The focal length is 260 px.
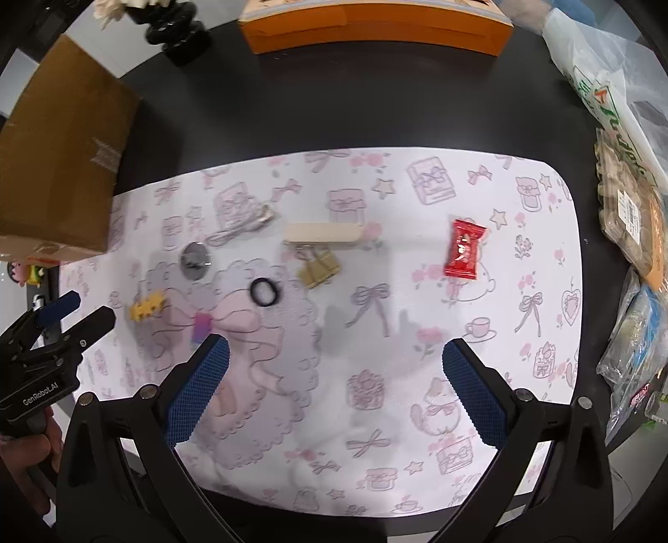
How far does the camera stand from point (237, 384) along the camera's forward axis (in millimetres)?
221

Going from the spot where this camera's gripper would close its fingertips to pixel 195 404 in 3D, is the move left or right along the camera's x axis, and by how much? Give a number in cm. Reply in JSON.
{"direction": "left", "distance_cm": 5.2}

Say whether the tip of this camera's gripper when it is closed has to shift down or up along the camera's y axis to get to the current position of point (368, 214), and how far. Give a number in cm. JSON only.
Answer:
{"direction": "up", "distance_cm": 8.2}

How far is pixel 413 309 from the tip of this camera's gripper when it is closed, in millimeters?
103

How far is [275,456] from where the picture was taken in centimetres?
21.1

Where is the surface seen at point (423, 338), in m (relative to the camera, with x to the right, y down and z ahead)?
(0.076, 0.061, 0.206)

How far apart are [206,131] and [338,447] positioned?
37.3 cm

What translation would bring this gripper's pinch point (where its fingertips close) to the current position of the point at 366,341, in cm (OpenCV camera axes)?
(2.6, 2.7, 8.2)

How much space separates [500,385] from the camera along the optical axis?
6.9cm

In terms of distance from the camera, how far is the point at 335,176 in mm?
225

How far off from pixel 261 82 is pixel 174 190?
0.167 metres

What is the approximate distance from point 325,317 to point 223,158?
0.196 meters

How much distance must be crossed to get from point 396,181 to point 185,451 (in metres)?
0.396

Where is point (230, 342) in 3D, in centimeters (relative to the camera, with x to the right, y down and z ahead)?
(-10.0, 7.3, 22.4)

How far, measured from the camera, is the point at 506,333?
0.197 meters

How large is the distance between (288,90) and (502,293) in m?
0.309

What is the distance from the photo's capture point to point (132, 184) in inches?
10.10

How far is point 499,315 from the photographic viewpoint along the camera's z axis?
0.199 m

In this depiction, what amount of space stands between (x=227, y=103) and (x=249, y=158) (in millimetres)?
99

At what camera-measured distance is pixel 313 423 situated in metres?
0.210

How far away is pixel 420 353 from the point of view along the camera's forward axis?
0.673 ft

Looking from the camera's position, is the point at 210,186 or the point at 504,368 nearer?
the point at 504,368

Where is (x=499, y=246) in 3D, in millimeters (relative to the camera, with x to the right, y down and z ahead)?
(154, -19, 203)
